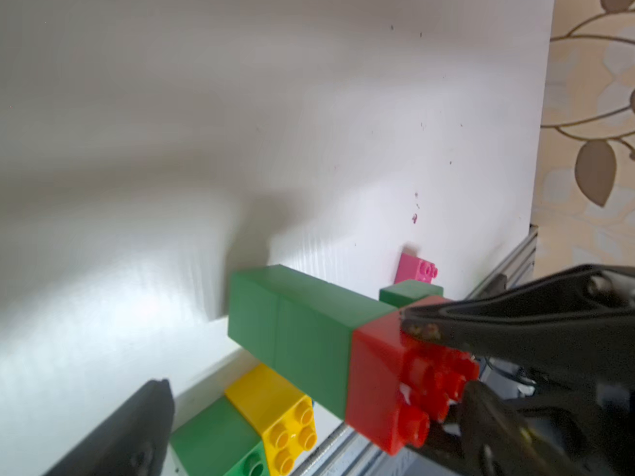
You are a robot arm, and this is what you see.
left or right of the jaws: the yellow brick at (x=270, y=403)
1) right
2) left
2
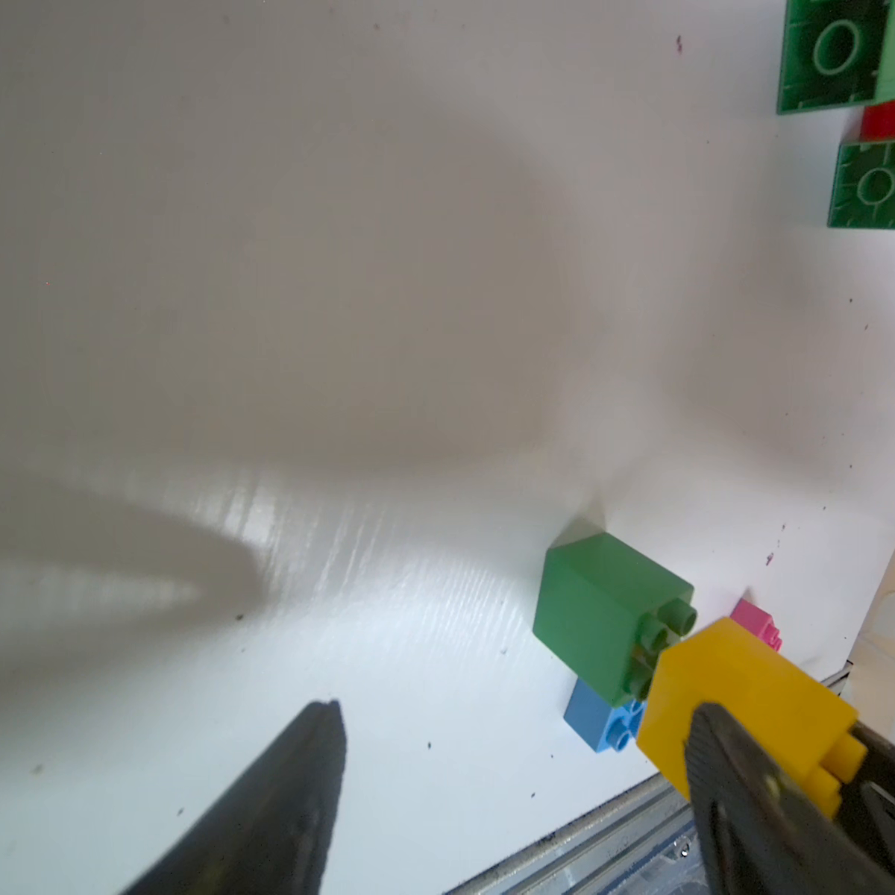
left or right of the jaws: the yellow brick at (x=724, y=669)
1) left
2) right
2
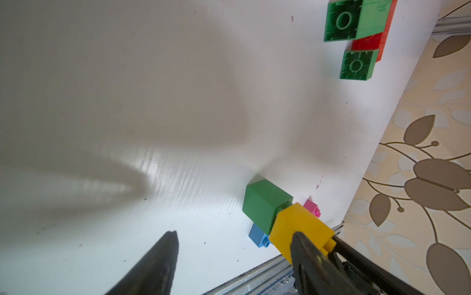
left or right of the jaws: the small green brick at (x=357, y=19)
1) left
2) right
2
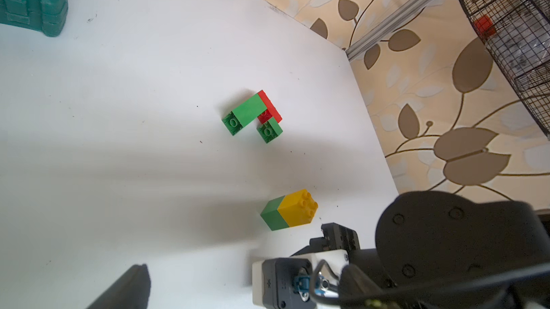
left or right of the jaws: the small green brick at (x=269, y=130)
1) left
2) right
2
